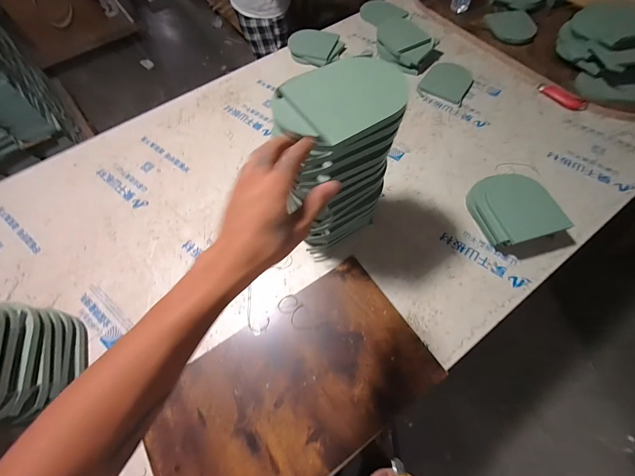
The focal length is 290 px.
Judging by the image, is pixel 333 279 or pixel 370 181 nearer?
pixel 370 181

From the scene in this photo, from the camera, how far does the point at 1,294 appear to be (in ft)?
2.307

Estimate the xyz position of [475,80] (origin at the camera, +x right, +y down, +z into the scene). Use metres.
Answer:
(0.541, -0.541, 0.999)

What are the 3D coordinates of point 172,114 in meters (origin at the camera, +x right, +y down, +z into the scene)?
(-0.480, -0.411, 0.965)

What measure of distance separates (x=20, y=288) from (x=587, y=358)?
2.211 meters

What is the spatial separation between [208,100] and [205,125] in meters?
0.120

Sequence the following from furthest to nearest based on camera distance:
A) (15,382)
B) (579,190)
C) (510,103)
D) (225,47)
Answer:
(225,47) → (510,103) → (579,190) → (15,382)

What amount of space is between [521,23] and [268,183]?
4.257 ft

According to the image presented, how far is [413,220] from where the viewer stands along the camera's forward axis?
29.63 inches

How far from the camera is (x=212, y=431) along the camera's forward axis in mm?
573

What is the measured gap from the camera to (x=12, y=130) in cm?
125.4

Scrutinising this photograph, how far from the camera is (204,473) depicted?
0.543 meters

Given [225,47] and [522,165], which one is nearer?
[522,165]

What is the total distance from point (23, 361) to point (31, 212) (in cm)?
49.9

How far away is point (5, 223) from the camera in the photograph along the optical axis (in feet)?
2.614

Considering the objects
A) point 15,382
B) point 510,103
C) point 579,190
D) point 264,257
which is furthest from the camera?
point 510,103

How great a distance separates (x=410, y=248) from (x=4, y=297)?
994 millimetres

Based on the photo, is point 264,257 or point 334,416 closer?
point 264,257

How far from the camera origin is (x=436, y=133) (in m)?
0.891

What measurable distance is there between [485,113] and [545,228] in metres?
0.449

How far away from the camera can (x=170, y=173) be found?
2.837 feet

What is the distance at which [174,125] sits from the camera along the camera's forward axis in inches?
37.06

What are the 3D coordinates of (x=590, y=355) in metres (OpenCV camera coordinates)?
(1.334, 0.574, 1.422)
